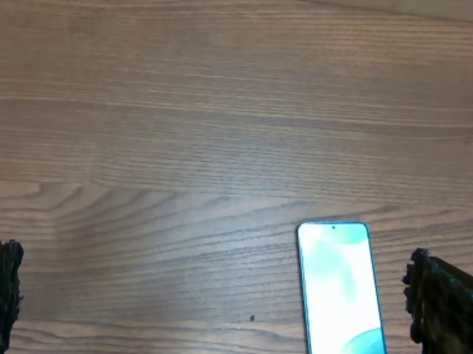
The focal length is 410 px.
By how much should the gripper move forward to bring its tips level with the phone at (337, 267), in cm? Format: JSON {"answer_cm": 23}
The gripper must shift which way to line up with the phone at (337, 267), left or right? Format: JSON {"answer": "right"}
